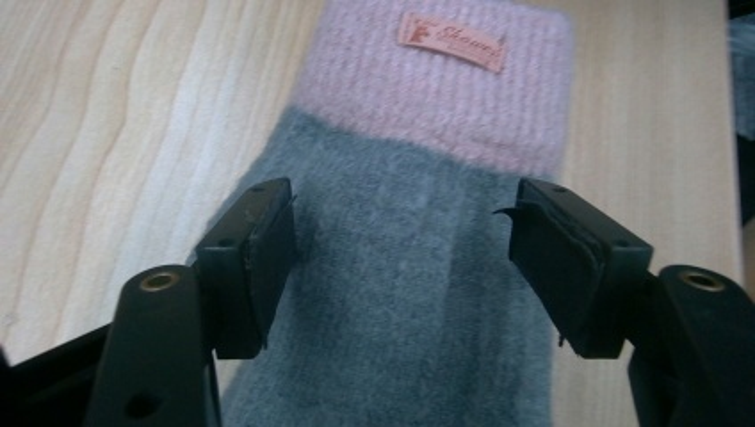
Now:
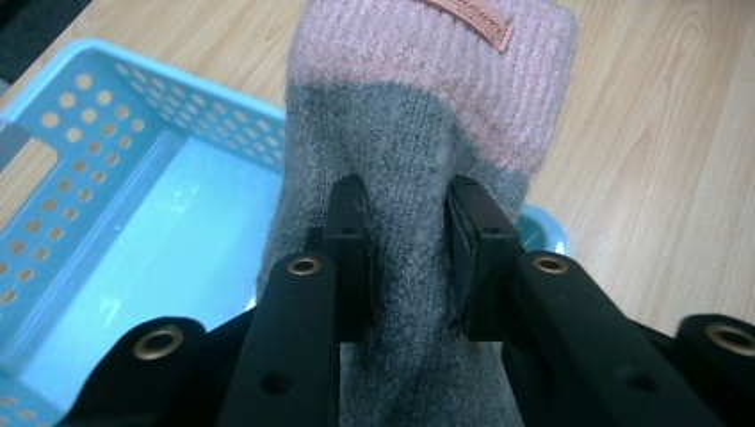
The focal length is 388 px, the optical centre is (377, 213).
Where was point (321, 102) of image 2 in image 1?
moved
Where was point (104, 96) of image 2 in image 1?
out of view
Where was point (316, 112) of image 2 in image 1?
moved
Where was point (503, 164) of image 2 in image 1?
moved
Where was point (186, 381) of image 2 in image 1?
on the gripper
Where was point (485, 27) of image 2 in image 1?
moved
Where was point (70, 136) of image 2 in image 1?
out of view
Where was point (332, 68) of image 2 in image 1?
moved
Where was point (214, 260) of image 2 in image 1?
out of view
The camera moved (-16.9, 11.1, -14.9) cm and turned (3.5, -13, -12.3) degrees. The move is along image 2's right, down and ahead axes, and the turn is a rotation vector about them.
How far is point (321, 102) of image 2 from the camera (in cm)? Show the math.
Match in image 1: it moved, so can't triangulate
Depth ≈ 11.2 cm
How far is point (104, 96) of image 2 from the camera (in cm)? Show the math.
Match in image 1: out of view, so can't triangulate
Depth ≈ 24.6 cm
